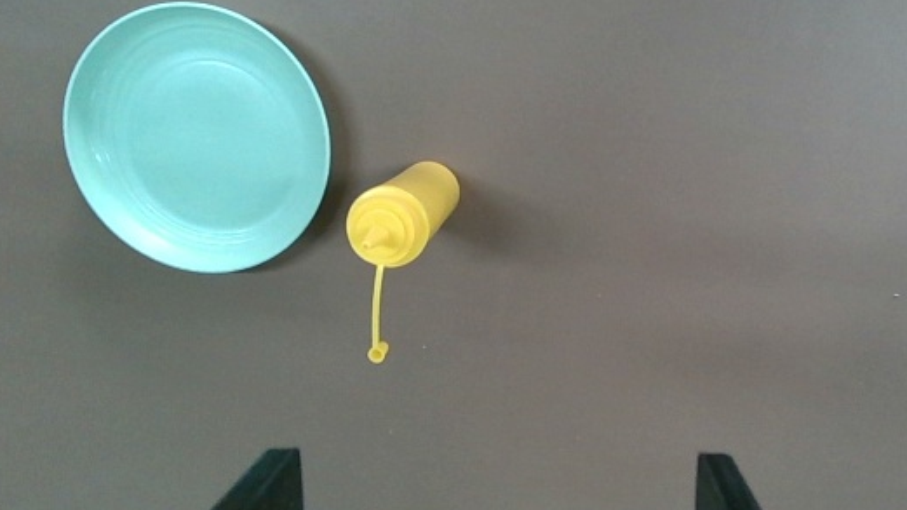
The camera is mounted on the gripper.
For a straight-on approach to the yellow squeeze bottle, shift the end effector 71 mm to the left and 37 mm up.
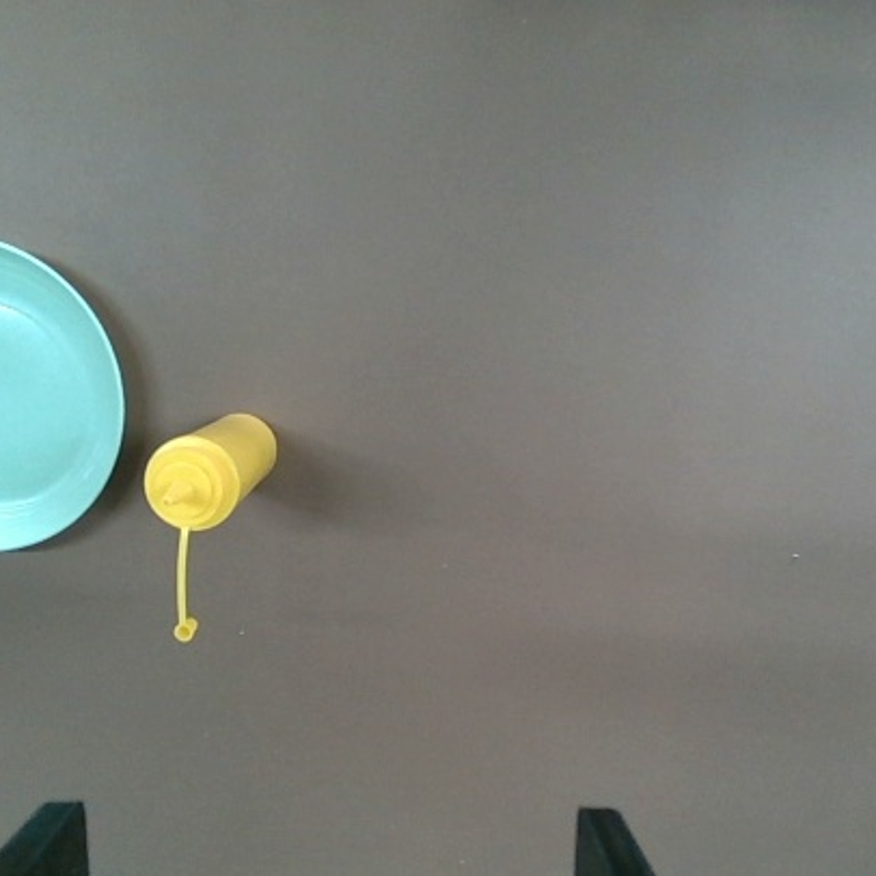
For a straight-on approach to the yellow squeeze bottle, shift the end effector 77 mm to the left and 56 mm up.
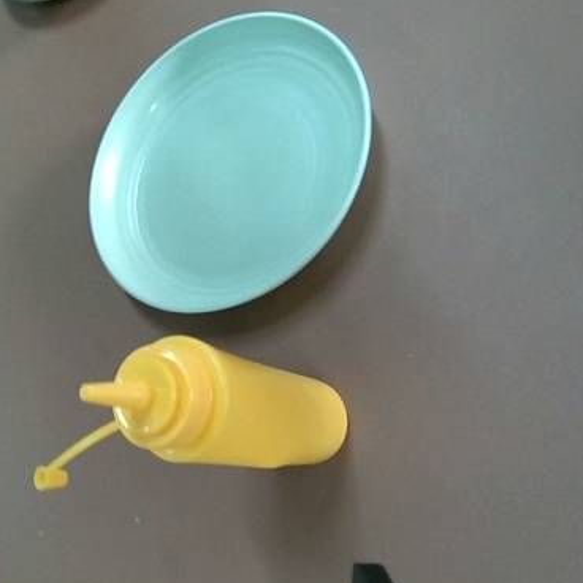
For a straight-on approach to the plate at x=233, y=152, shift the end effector 24 mm to the right and 162 mm up.
